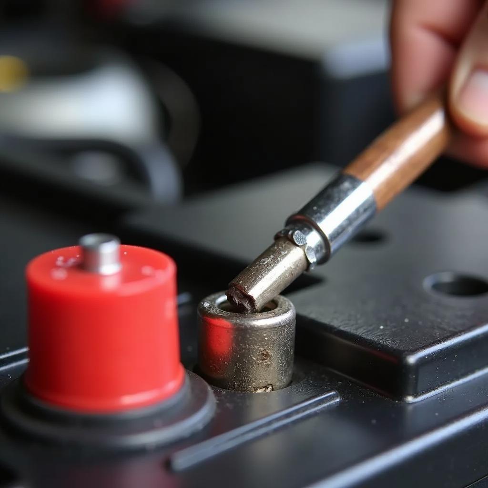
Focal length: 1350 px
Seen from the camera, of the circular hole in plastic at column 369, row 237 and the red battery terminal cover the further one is the circular hole in plastic.
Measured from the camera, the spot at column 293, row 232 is 26.3 centimetres away.
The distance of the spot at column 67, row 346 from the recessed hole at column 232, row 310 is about 4.3 centimetres.
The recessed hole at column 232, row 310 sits 25.8 centimetres from the camera.
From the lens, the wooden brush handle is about 29.1 centimetres away.
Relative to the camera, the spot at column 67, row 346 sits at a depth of 22.5 centimetres.
